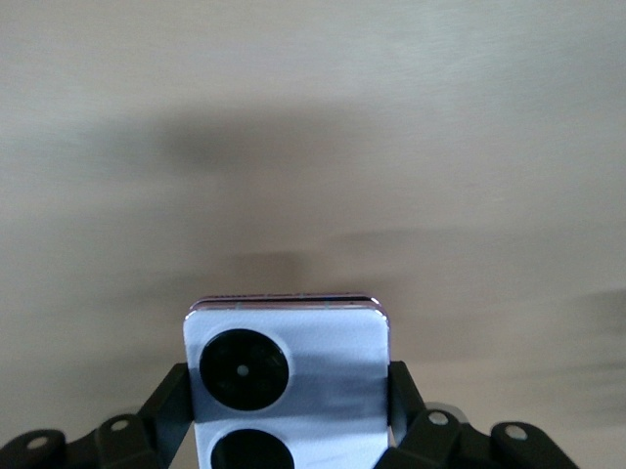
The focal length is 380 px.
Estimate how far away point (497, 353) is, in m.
0.232
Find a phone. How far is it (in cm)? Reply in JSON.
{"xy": [288, 368], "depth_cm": 12.9}
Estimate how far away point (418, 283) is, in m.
0.218
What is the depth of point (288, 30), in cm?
17.6
